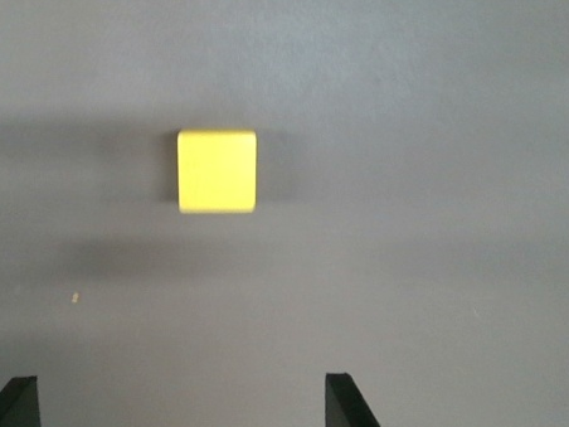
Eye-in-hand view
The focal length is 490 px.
Operator: In the gripper's frame, what is the left/right and up/down move toward the yellow block?
Robot: right 13 mm, then up 72 mm
